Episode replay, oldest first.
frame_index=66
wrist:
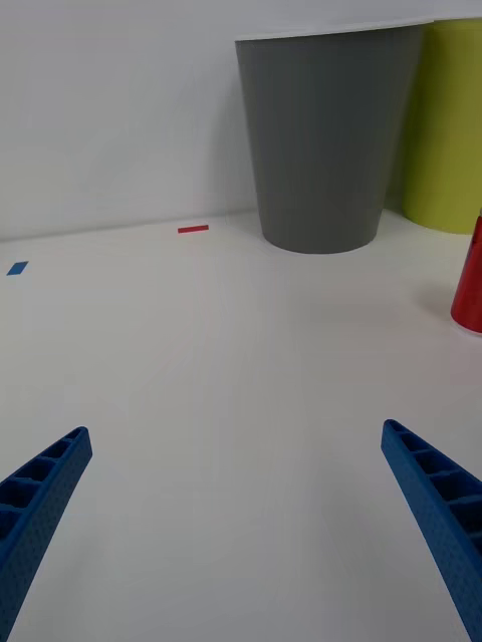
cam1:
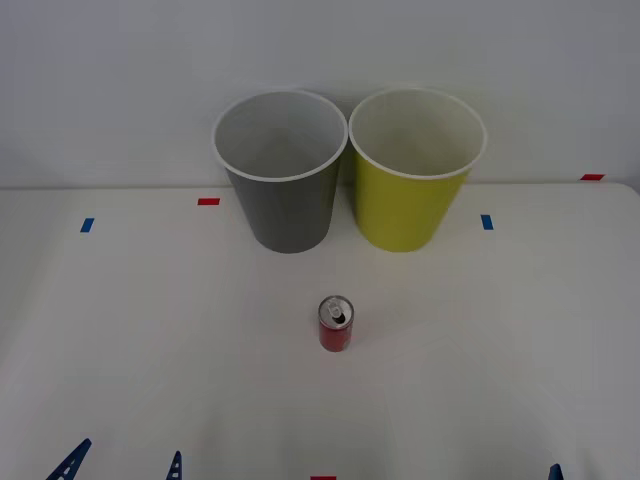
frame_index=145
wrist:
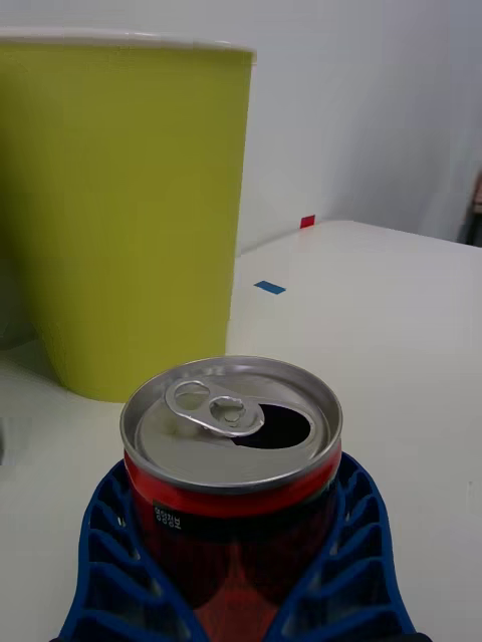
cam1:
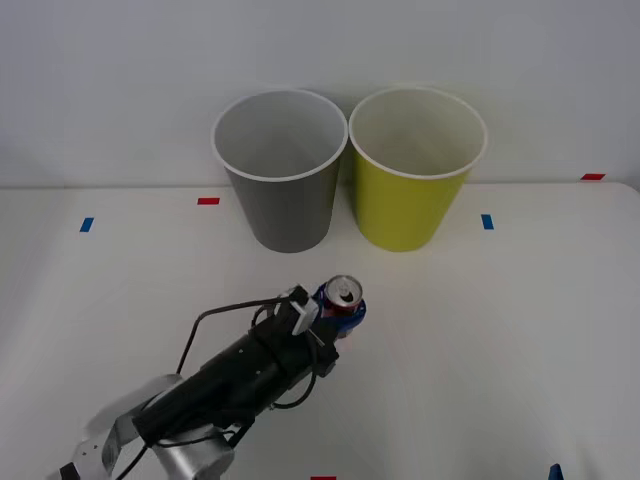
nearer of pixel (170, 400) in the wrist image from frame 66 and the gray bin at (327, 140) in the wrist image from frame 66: Pixel (170, 400) in the wrist image from frame 66
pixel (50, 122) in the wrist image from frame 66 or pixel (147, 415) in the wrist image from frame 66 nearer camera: Pixel (147, 415) in the wrist image from frame 66
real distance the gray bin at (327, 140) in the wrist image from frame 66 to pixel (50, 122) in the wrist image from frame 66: 36 cm
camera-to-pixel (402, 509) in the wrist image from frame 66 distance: 23 cm
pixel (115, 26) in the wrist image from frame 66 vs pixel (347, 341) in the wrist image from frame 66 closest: Pixel (347, 341) in the wrist image from frame 66
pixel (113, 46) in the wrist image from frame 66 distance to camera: 48 cm
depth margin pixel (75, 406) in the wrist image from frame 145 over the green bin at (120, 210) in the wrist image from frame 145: 8 cm
